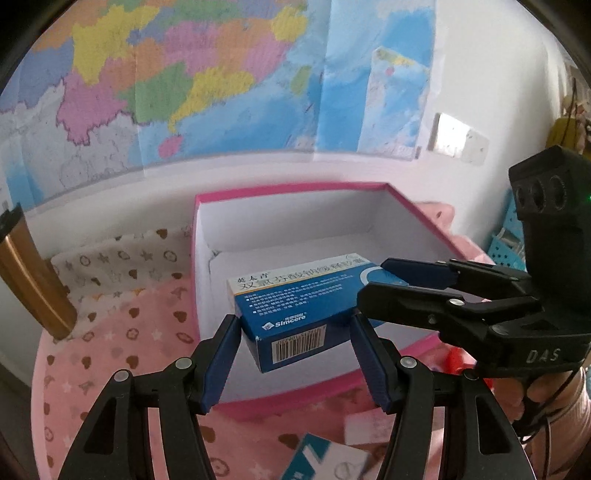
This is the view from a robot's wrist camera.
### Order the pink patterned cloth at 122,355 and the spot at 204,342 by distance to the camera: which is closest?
the spot at 204,342

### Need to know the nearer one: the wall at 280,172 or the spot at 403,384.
the spot at 403,384

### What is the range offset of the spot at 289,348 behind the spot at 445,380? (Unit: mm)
41 mm

